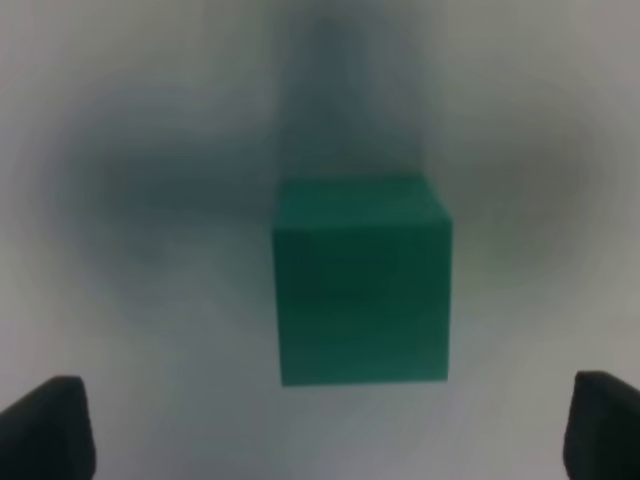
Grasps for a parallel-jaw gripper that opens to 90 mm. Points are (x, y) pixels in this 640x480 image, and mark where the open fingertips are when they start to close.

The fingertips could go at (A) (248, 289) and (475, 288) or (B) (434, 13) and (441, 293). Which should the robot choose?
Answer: A

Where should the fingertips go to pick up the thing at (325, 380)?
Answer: [[243, 266], [475, 266]]

